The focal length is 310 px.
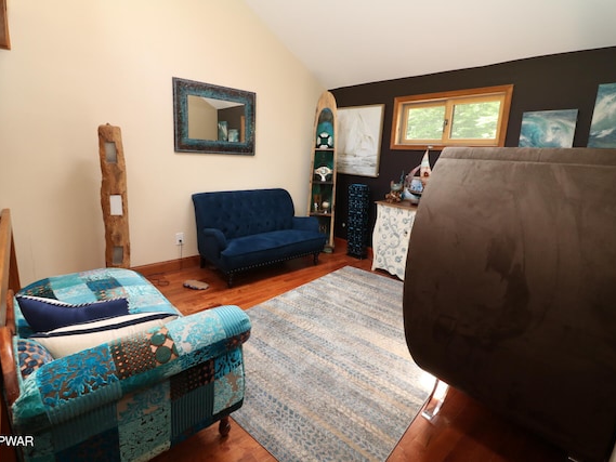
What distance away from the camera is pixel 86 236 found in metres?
2.73

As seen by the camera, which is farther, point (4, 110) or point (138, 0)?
point (138, 0)

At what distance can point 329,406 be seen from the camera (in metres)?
1.66

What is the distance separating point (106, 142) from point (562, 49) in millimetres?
3826

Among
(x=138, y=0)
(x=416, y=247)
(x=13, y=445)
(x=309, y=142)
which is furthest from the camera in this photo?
(x=309, y=142)

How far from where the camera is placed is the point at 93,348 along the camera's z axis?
90cm

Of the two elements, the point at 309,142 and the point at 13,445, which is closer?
the point at 13,445

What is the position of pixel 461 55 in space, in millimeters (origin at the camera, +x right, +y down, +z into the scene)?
(1516, -1735, 3104)

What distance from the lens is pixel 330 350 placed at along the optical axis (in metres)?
2.14

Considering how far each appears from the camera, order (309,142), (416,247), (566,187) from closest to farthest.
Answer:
(566,187) < (416,247) < (309,142)

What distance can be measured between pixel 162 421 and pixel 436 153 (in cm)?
351

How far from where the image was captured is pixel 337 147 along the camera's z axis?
4300 mm

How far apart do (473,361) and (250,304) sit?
191 centimetres

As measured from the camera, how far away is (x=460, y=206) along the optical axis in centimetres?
121

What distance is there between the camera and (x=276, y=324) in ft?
7.97

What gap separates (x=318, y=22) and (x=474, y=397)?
363 centimetres

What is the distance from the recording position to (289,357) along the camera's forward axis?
2037 mm

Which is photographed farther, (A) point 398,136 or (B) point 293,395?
(A) point 398,136

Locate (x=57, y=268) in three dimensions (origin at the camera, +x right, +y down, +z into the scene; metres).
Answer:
(-2.17, 0.33, 2.64)

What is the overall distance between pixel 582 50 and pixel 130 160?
4028mm

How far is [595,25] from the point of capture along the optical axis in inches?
93.1

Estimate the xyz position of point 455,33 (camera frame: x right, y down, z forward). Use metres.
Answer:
(1.34, -1.81, 2.87)

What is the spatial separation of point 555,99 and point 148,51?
12.1 ft
